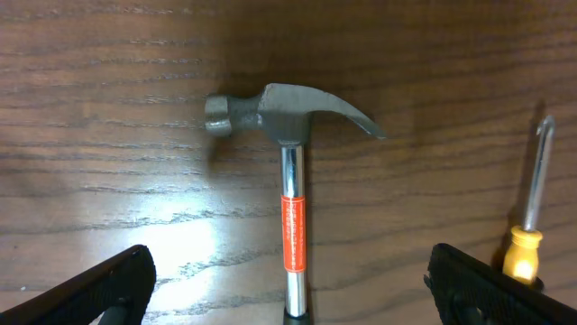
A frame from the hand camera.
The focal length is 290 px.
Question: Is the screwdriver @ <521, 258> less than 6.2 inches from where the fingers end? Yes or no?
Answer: Yes.

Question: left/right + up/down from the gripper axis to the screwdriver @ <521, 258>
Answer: Right: 4.1 inches; down: 0.8 inches.

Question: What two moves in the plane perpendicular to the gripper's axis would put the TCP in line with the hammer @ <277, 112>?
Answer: Left: 0.1 inches; up: 1.7 inches.

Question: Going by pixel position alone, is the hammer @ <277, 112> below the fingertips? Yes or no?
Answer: No.

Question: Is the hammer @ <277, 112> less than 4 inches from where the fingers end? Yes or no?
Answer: Yes.

